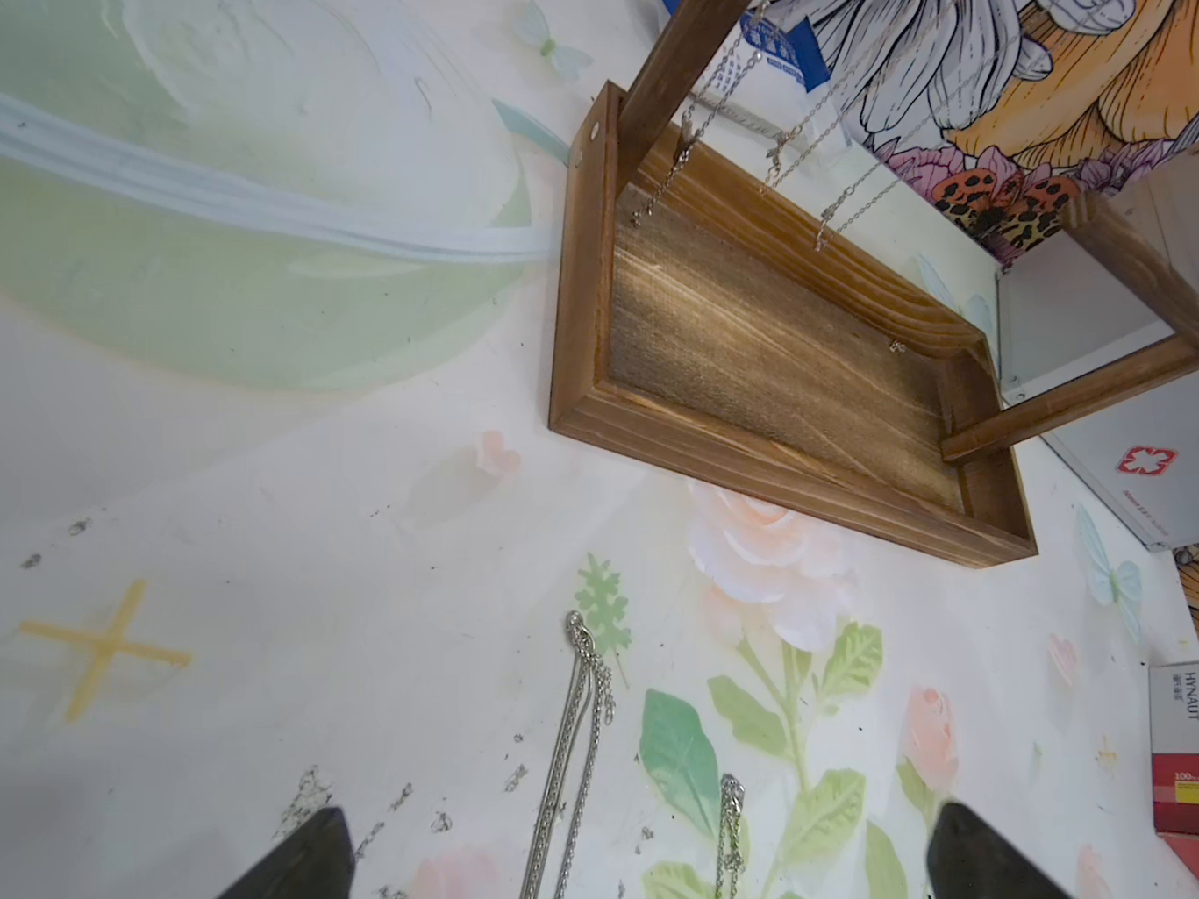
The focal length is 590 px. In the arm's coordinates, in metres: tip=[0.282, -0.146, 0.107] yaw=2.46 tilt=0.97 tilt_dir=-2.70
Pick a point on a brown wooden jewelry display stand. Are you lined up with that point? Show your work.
Brown wooden jewelry display stand: pixel (782, 392)
Where the gripper would land if lowered straight down: (466, 802)
Error right in the picture ≈ 0.152 m
Error up in the picture ≈ 0.183 m
Picture right, in the arm's axes = (cos(yaw), sin(yaw)) = (cos(2.46), sin(2.46)) = (-0.777, 0.630)
Picture up, in the arm's axes = (-sin(yaw), cos(yaw)) = (-0.630, -0.777)
Move = error right × picture right + error up × picture up = 0.152 × (-0.777, 0.630) + 0.183 × (-0.630, -0.777) = (-0.233, -0.046) m
Target = tip + move = (0.282, -0.146) + (-0.233, -0.046) = (0.049, -0.192) m
Distance to move = √((-0.233)² + (-0.046)²) = 0.237 m
Lined up (within 0.02 m)? 0.237 ≥ 0.02, so no
